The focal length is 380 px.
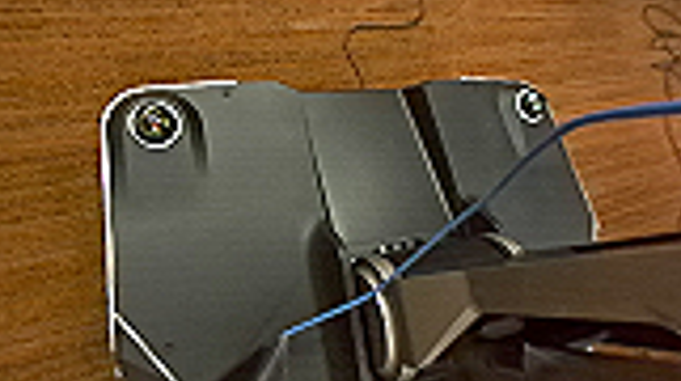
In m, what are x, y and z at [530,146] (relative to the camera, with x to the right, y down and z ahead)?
(0.290, -0.068, 0.584)

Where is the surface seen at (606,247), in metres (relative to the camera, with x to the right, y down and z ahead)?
(0.151, 0.032, 0.216)

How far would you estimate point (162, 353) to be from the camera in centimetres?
35.8

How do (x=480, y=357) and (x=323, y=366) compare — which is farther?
(x=323, y=366)

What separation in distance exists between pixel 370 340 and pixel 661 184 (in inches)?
46.88

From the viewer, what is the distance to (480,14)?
100.0cm

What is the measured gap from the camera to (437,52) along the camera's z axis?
0.928 meters

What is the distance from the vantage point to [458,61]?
0.942m

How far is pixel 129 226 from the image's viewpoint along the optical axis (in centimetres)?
38.4

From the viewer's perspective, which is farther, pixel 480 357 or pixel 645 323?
pixel 480 357

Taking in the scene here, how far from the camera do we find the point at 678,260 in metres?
0.168

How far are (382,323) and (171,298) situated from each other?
20.7 centimetres

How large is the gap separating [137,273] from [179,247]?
4.4 centimetres

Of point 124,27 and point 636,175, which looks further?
point 636,175

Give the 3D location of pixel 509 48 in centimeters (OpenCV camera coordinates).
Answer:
(44.7, -37.5, 101.1)

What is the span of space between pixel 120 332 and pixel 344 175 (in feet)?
0.964

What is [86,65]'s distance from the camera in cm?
68.1

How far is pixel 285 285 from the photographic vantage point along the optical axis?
1.320ft

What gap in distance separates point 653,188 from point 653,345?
1136 mm

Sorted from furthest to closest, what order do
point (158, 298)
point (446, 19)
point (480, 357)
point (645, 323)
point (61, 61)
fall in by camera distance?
point (446, 19) > point (61, 61) > point (158, 298) > point (480, 357) > point (645, 323)

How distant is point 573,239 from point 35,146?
2.822 ft

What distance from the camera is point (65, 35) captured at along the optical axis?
0.678 meters

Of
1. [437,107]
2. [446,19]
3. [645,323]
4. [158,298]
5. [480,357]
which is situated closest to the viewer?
[645,323]
